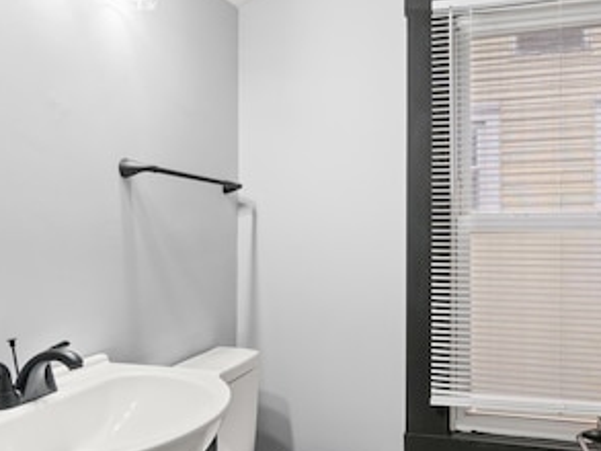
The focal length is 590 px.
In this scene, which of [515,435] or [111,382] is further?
[515,435]

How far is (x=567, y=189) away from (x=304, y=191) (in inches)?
35.9

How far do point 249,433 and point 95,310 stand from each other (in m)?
0.71

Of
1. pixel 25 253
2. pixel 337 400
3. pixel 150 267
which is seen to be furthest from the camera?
pixel 337 400

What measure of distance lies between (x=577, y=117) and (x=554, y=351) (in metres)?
0.77

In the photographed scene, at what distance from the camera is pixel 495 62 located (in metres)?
2.00

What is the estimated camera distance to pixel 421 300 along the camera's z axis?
2.03 m

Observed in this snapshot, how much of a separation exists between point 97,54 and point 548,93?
55.1 inches

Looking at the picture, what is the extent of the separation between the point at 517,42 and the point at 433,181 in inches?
21.3

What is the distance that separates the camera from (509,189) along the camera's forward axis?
77.4 inches

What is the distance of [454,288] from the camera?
201cm

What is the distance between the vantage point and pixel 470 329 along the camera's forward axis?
1.99 m

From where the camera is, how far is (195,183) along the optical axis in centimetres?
204

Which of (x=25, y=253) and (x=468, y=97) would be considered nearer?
(x=25, y=253)

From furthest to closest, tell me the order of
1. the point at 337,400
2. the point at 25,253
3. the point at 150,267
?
the point at 337,400 > the point at 150,267 > the point at 25,253

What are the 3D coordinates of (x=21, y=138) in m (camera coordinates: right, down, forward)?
(-0.63, -0.19, 1.36)

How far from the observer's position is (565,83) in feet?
6.26

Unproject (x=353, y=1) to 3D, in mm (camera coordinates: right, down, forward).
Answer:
(200, -815, 2165)

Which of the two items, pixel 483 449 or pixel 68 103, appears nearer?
pixel 68 103

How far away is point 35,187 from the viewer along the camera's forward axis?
4.56ft

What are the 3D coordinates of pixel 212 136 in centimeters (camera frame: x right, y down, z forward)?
(-31, -32, 214)

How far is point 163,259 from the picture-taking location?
73.3 inches

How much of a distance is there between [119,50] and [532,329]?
5.08ft
